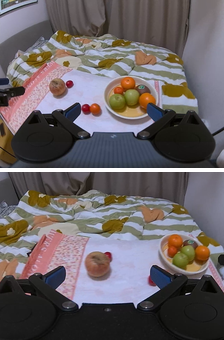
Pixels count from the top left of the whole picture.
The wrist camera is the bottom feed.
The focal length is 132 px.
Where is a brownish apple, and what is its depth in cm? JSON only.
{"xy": [97, 264], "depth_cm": 33.7}
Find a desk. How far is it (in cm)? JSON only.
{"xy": [124, 283], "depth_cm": 35.0}
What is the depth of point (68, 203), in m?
1.12
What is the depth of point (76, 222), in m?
0.93
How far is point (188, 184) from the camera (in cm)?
117.8
